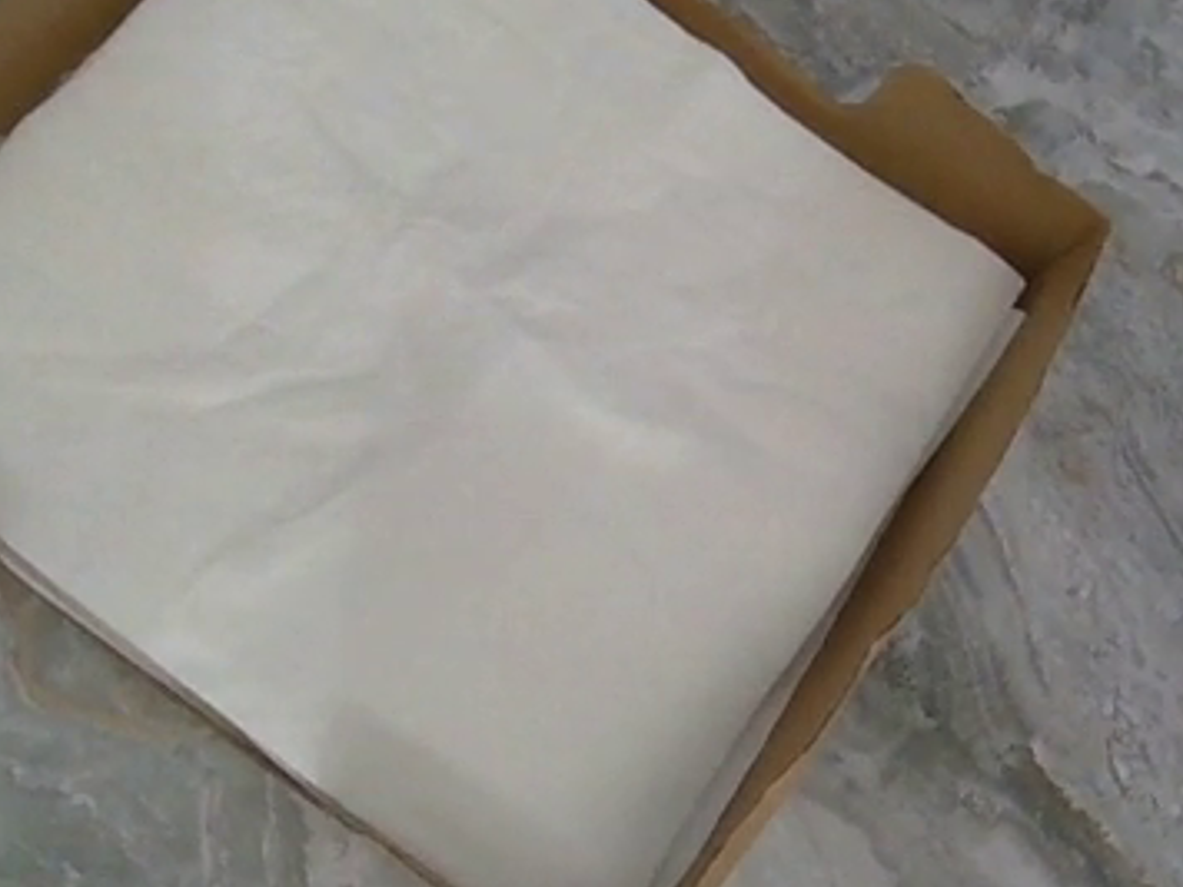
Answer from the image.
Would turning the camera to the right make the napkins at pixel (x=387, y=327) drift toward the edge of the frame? Yes.
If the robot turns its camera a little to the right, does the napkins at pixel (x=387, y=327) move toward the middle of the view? No.
